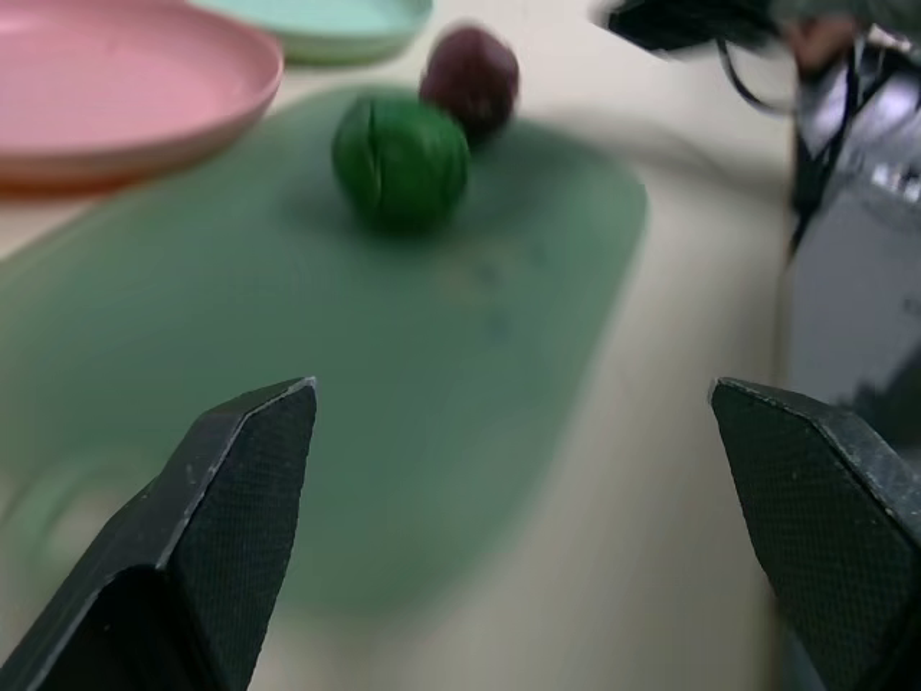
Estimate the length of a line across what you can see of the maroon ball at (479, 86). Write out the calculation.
Physical size ≈ 5.3 cm
Opposite edges: (435, 47), (512, 115)
Apparent size = sqrt((512 - 435)^2 + (115 - 47)^2) = 103 px
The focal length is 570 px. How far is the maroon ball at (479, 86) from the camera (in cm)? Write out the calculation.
Distance = focal length * physical size / apparent size = 570 * 5.3 / 103 = 29.3 cm
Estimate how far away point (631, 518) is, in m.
0.180
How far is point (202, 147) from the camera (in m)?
0.258
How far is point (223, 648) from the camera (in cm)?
6.3
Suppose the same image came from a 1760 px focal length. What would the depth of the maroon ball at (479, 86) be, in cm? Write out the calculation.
Distance = focal length * physical size / apparent size = 1760 * 5.3 / 103 = 90.6 cm
